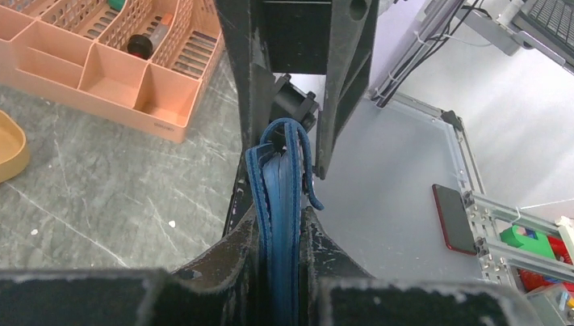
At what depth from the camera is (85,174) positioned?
0.50 metres

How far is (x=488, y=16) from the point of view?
70.0cm

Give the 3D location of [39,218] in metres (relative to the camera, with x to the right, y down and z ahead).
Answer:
(-0.310, 0.069, 0.446)

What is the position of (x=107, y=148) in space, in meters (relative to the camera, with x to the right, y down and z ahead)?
(-0.270, -0.022, 0.536)

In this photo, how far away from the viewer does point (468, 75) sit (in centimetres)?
105.5

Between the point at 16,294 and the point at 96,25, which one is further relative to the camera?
the point at 96,25

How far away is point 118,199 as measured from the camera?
0.50 meters

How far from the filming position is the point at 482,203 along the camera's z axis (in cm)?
76.9

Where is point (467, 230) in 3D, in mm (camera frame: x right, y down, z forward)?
(383, 142, 715)

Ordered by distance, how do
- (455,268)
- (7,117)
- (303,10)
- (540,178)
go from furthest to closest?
(540,178) > (455,268) > (7,117) > (303,10)

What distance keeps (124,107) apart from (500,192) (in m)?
1.60

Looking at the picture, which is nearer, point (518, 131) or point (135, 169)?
point (135, 169)

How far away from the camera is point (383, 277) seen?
0.57m

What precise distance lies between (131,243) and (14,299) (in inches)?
18.85

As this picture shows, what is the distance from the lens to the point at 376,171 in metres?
0.73

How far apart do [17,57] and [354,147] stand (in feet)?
1.93

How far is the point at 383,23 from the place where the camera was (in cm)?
81.4

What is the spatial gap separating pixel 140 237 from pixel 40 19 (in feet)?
1.15

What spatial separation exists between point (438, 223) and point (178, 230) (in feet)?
1.68

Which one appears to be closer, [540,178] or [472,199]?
[472,199]

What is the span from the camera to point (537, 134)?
128.3 centimetres

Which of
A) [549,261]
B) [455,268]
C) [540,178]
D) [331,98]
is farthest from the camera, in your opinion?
[540,178]

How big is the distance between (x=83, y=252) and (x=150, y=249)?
0.254 feet
